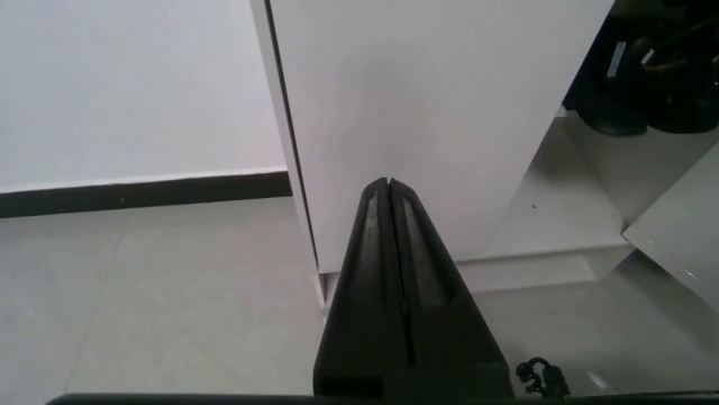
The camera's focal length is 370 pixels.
camera-to-pixel [545, 87] distance:
0.25 meters
camera-to-pixel [117, 343] distance:
0.50 meters
camera-to-pixel [529, 48] distance:
0.23 meters
camera-to-pixel [237, 248] distance:
0.57 meters
camera-to-pixel [576, 255] distance:
0.55 meters
camera-to-pixel [382, 149] distance:
0.28 meters
pixel [680, 343] depth from viewpoint:
0.49 meters
pixel [237, 248] / pixel [680, 343] distance:
0.64 meters
